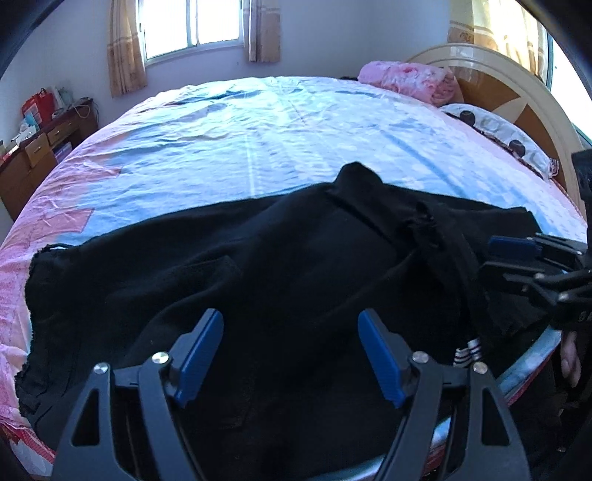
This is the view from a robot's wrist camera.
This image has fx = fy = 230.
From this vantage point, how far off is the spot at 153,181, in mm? 241 mm
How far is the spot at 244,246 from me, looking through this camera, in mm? 141 mm
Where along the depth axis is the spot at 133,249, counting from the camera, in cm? 13.8 cm
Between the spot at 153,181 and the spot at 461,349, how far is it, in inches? 13.8 in
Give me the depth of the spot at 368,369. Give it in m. 0.106 m
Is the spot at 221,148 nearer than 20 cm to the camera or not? Nope
